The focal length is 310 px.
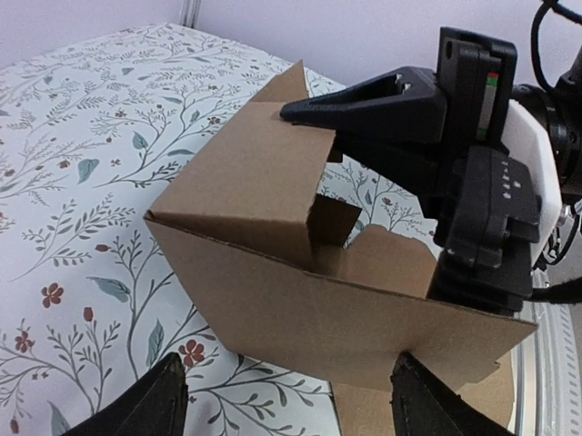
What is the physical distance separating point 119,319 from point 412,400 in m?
0.157

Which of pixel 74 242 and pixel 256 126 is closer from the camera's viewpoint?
pixel 256 126

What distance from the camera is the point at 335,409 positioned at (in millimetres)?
153

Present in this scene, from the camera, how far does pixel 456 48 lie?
9.7 centimetres

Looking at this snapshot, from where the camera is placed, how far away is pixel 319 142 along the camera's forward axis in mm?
127

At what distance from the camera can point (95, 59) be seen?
37.9 centimetres

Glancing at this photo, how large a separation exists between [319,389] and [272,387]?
2.8 centimetres

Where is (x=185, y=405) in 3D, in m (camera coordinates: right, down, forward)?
(-0.036, 0.066, 0.089)

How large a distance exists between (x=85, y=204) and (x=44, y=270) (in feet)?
0.207

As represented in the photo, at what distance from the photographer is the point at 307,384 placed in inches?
6.31

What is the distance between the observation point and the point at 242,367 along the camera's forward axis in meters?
0.159

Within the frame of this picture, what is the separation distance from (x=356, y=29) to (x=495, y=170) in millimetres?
559

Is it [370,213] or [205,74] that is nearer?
[370,213]

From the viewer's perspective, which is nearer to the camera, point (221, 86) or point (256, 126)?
point (256, 126)

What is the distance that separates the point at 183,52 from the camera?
46.3 centimetres

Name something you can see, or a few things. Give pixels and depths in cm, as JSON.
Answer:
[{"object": "paper box", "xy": [273, 237], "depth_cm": 9.1}]

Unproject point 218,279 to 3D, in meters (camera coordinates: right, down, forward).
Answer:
(-0.025, 0.023, 0.106)

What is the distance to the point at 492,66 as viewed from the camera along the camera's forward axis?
3.65 inches
